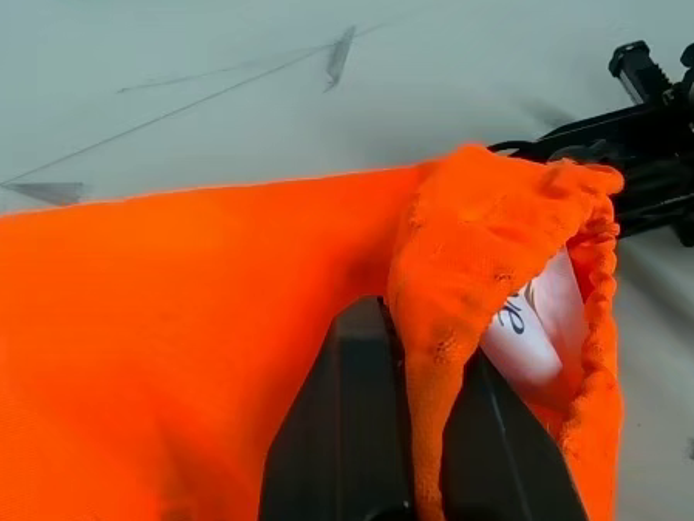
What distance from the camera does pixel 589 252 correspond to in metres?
0.12

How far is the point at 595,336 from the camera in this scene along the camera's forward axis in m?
0.10

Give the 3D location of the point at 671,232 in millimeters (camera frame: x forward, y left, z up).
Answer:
(197, -104, 9)

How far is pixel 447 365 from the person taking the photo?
6.8 cm

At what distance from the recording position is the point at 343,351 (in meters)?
0.07

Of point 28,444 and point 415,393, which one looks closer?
point 415,393

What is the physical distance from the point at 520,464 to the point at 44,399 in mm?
96

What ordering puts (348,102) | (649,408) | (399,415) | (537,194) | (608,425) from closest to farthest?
(399,415)
(608,425)
(537,194)
(649,408)
(348,102)

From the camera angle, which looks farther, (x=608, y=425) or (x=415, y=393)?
(x=608, y=425)

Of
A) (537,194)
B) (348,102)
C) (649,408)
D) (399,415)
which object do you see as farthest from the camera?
(348,102)

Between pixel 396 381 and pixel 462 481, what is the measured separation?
0.01 metres

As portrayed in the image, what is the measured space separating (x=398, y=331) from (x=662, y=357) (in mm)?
117

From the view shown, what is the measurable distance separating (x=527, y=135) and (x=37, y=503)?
0.20 meters

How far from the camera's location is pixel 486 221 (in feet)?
0.32

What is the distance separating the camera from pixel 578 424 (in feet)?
0.28

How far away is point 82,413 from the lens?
0.382ft

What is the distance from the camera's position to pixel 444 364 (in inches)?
2.69

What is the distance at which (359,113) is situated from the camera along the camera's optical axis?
0.788ft

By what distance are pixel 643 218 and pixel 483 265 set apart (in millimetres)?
113

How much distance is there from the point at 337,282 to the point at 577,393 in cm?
5.8

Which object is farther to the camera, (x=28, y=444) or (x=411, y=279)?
(x=28, y=444)

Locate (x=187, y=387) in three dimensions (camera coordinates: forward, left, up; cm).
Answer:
(12.1, 3.2, -2.5)

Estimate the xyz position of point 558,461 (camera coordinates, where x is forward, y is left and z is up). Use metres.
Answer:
(0.062, -0.021, -0.020)
